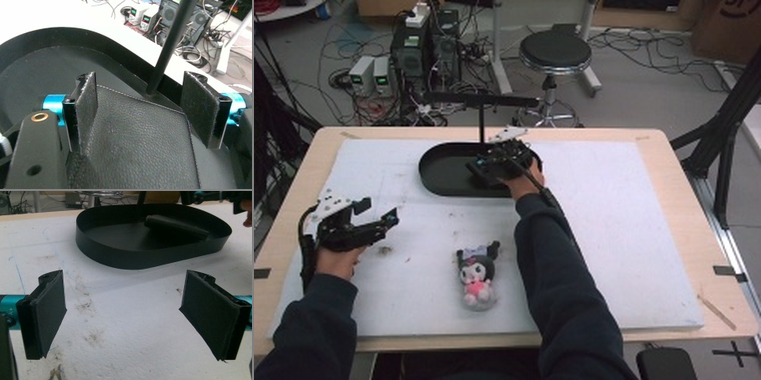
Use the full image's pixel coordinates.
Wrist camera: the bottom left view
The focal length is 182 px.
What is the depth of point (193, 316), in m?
0.10
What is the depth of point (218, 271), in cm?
27.3
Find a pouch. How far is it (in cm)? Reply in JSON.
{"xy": [176, 226], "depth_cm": 31.6}
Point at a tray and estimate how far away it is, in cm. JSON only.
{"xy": [131, 255], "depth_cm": 23.5}
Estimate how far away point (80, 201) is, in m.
2.04
